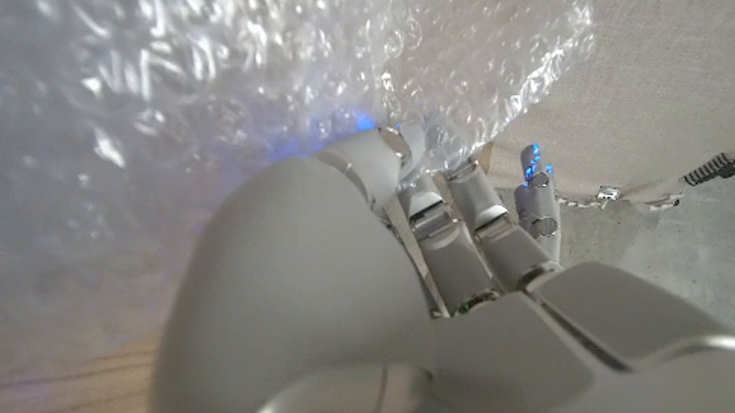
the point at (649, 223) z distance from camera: 35 inches
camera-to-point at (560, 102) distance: 24 inches
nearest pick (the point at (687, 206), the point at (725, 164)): The point at (725, 164)
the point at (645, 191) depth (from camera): 33 inches
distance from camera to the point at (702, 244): 34 inches
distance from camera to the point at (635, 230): 35 inches
